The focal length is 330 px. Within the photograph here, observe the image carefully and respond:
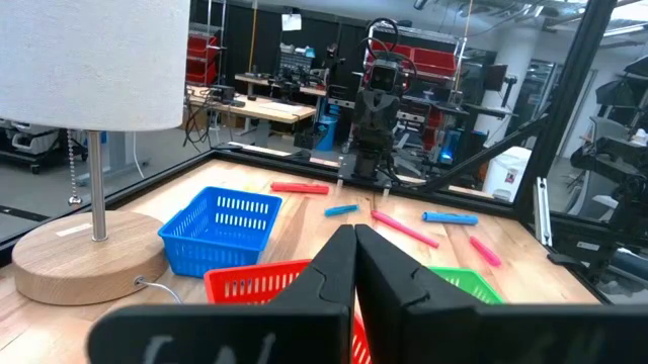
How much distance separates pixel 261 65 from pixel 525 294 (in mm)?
4996

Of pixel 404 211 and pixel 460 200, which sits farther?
pixel 460 200

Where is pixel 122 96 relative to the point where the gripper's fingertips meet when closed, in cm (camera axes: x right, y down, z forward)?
(-17.4, -9.0, 15.1)

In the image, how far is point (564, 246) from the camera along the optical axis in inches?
28.83

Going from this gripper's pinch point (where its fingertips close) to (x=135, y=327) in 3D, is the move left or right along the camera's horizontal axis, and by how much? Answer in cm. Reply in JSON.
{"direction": "left", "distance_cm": 3.1}

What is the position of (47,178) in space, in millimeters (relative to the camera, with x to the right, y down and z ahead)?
(-2086, -49, 2418)

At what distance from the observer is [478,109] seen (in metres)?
3.82

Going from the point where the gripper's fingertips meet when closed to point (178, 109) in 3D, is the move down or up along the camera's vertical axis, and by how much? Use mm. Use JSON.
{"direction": "up", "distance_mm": 94}

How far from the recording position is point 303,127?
2316 mm

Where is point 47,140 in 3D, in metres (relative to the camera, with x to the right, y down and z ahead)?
(-2.181, -0.351, 2.527)

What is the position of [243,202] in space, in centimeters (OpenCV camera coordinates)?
(-12.2, 2.6, 48.2)

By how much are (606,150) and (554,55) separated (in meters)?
4.54

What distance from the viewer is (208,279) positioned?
11.23 inches

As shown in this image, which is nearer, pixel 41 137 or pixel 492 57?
pixel 41 137

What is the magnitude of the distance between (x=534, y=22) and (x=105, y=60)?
5345 mm

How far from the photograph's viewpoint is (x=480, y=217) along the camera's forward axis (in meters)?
0.72

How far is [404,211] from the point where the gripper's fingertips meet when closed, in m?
0.59

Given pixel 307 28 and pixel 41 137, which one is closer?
pixel 41 137

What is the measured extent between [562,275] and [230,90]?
2060mm

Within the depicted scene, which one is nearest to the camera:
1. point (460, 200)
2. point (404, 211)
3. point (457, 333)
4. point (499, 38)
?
point (457, 333)

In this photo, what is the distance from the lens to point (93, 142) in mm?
315

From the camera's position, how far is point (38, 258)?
0.31 m

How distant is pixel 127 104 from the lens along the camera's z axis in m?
0.26

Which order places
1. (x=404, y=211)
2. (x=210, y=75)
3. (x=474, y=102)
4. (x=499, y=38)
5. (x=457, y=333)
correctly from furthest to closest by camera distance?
(x=210, y=75), (x=499, y=38), (x=474, y=102), (x=404, y=211), (x=457, y=333)

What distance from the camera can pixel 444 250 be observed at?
1.785 feet

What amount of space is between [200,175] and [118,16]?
454 mm

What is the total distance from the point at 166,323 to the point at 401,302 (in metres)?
0.04
